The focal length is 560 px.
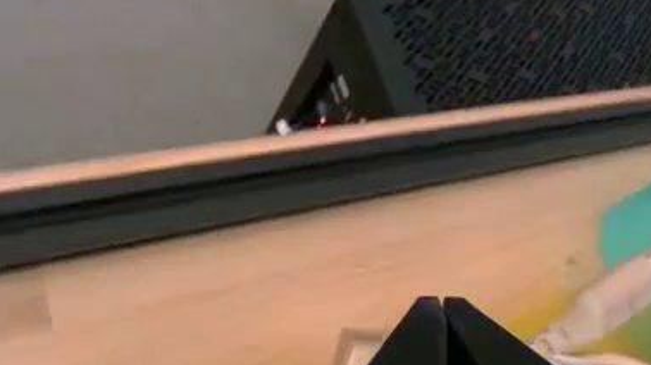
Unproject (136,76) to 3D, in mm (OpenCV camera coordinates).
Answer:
(-334, -188, 1057)

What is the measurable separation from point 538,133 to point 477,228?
5.4 centimetres

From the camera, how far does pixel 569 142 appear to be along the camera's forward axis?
0.243 m

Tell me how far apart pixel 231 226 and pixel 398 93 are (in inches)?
16.12

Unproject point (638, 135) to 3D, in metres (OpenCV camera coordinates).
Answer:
(0.153, -0.023, 0.258)

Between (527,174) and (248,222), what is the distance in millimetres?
124

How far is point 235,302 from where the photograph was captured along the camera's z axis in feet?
0.598

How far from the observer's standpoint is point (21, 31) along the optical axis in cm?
102.8

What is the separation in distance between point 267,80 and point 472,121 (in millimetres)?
936

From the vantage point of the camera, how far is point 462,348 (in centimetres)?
8.0

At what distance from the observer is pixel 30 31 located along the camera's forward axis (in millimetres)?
1031

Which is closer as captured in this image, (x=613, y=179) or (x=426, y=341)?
(x=426, y=341)

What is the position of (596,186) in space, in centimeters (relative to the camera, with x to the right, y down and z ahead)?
(12.6, 0.2, 24.7)

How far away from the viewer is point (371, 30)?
1.943ft

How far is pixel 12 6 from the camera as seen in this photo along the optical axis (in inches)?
40.87

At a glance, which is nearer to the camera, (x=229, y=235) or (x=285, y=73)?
(x=229, y=235)

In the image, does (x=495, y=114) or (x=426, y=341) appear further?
(x=495, y=114)

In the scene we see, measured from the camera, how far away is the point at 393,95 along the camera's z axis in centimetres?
57.1

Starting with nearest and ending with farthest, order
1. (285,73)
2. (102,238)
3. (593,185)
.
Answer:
(102,238) < (593,185) < (285,73)

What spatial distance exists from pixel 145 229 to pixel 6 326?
4.5 cm

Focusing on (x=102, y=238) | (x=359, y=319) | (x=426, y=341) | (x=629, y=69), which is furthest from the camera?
(x=629, y=69)

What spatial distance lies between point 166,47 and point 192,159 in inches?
38.23

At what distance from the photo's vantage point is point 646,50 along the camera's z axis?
2.270 feet
